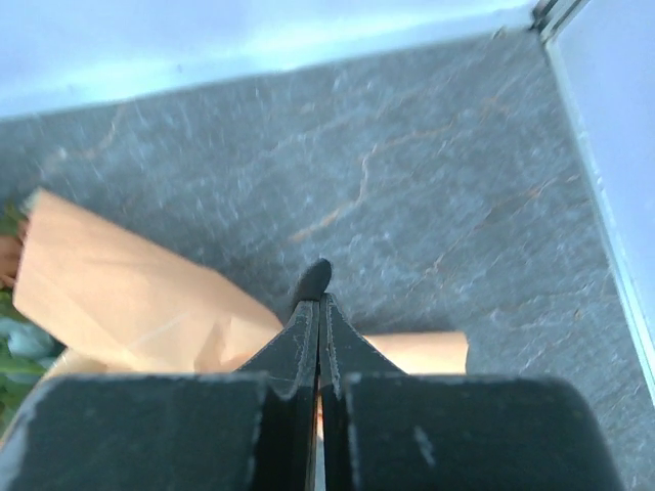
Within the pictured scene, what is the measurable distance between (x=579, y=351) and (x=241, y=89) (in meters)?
0.40

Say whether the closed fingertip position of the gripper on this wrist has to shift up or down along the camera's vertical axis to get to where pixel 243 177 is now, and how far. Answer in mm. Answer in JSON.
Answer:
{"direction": "up", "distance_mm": 85}

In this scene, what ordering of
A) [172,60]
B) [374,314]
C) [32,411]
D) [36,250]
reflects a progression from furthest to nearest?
[172,60]
[374,314]
[36,250]
[32,411]

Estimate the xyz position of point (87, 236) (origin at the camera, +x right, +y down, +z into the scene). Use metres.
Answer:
(-0.170, -0.007, 0.283)

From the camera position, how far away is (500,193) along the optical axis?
383 millimetres

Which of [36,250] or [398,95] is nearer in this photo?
[36,250]

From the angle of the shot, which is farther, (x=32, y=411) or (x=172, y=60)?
(x=172, y=60)

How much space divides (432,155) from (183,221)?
0.796 ft

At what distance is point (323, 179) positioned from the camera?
0.38 meters

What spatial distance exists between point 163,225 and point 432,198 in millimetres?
251

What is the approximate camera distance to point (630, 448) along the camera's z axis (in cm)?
35.1

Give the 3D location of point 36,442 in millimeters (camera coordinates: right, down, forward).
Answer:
(-23, 15, 31)

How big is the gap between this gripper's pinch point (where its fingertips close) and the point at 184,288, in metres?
0.16

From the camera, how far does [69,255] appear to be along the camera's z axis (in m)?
0.27

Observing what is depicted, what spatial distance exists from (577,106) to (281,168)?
315 mm

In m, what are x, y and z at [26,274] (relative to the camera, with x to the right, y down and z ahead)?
(-0.200, 0.019, 0.264)

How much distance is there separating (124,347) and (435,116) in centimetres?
33.6

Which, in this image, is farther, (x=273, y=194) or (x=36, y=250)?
(x=273, y=194)

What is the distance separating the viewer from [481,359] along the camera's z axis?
14.10 inches

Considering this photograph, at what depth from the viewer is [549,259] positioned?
1.231 feet

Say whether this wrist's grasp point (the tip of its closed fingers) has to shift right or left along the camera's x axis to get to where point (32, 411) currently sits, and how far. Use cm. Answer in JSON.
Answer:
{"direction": "left", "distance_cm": 2.3}

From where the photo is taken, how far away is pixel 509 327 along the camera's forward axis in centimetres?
36.4

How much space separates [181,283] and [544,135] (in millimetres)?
366

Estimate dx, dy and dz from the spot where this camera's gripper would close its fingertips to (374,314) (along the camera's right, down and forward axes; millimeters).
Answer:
(45, 40, 211)

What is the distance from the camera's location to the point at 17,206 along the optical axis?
36.1 centimetres

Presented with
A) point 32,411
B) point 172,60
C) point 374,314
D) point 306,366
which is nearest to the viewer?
point 32,411

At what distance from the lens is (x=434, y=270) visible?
36.9 cm
